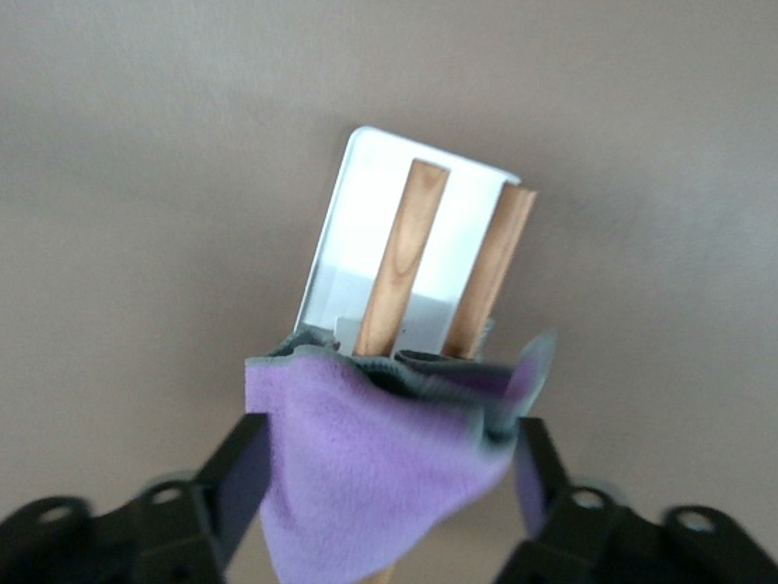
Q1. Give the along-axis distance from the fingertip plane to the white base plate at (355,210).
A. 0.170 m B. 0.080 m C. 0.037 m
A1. A. 0.170 m

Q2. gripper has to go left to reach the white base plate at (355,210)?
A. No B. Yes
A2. B. Yes

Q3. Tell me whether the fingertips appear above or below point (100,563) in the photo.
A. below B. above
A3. B. above

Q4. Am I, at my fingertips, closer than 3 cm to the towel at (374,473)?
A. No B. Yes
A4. A. No

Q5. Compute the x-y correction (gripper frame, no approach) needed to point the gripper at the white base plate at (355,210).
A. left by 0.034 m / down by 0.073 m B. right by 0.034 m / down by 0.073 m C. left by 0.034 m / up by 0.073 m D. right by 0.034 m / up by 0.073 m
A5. C. left by 0.034 m / up by 0.073 m

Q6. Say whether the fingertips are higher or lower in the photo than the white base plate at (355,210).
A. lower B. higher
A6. A. lower

